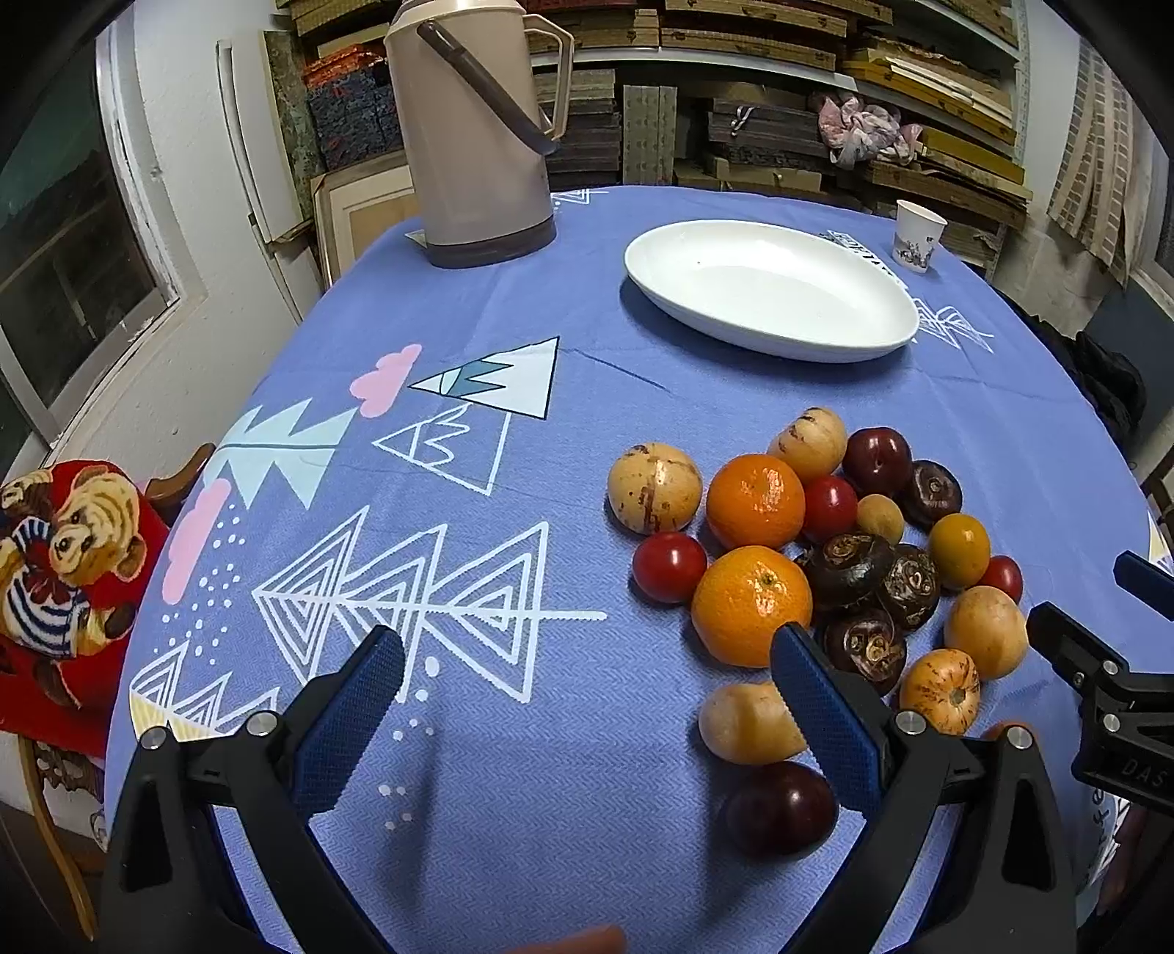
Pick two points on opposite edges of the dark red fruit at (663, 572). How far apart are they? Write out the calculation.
Real span ≈ 3.0 cm
Edge pixels: (650, 598), (685, 533)
Span in the image = √((685 - 650)² + (598 - 533)²) = 74 px
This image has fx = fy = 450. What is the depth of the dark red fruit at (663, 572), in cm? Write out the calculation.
Distance from the camera = focal length · real span / span in the image = 450 · 3.0 / 74 = 18.2 cm
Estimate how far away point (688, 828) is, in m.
0.132
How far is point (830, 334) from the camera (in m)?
0.306
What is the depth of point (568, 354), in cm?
31.1
